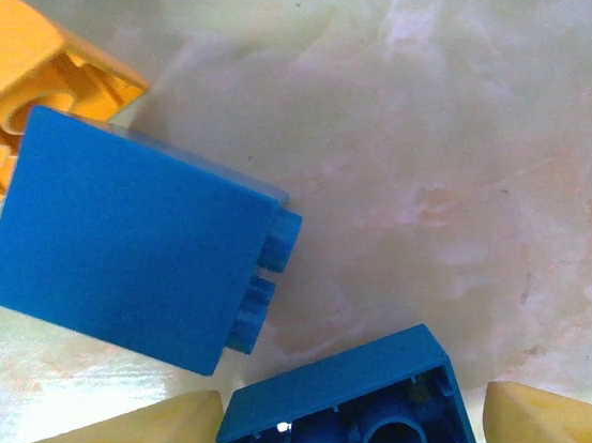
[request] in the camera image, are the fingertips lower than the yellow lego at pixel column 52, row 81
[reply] yes
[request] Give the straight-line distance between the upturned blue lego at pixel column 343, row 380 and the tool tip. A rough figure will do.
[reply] about 9 mm
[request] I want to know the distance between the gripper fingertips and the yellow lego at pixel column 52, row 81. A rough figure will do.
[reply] about 85 mm
